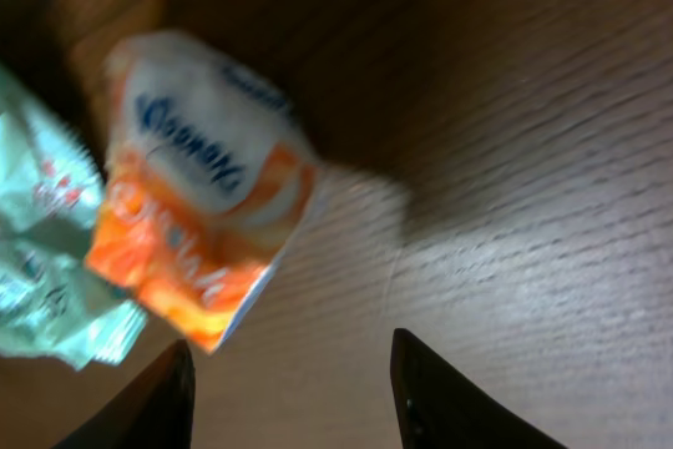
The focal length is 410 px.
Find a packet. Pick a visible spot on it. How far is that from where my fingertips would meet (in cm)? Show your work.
Where the fingertips would meet: at (280, 371), depth: about 9.5 cm
Packet: at (214, 164), depth: about 8.2 cm
Forward = object depth - fingertip depth = 8.2 - 9.5 = -1.3 cm
Right of the fingertips: about -1.3 cm
Down from the fingertips: about -4.7 cm
Distance = sqrt(forward^2 + right^2 + down^2) = sqrt((-1.3)^2 + (-1.3)^2 + (-4.7)^2) = 5.0 cm
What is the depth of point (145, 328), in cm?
17.3
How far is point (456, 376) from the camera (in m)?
0.070
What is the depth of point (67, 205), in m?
0.130
